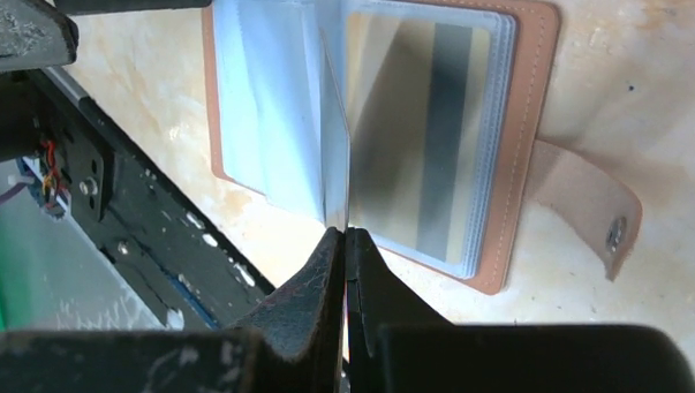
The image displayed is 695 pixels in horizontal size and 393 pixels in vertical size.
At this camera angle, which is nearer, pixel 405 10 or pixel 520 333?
pixel 520 333

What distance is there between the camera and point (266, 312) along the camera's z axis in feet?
0.28

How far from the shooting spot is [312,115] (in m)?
0.20

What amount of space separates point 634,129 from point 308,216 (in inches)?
5.54

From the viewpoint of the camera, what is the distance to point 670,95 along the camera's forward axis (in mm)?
130

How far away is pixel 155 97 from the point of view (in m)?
0.29

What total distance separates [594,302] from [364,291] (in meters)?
0.11

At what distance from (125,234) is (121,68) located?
0.401 feet

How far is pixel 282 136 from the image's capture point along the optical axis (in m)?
0.22

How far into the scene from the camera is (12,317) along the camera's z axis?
644mm

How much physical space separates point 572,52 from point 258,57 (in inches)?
4.94

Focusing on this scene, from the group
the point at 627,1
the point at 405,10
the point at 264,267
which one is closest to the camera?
the point at 627,1

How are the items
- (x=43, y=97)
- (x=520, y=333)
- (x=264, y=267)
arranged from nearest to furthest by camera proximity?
(x=520, y=333), (x=264, y=267), (x=43, y=97)

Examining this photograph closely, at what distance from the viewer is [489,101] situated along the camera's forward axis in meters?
0.16

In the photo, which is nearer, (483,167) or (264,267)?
(483,167)

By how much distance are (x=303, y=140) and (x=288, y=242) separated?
6.6cm

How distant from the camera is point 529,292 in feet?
0.59

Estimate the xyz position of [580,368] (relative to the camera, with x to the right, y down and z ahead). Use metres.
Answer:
(0.015, 0.011, 0.032)

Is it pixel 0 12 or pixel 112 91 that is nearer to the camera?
pixel 0 12

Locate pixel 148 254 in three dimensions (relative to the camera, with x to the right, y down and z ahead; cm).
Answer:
(-13.6, 3.9, 34.7)

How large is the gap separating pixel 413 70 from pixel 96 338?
0.15 m

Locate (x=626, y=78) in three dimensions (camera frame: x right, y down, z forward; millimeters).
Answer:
(78, -33, 135)

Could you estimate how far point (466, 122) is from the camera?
0.17m
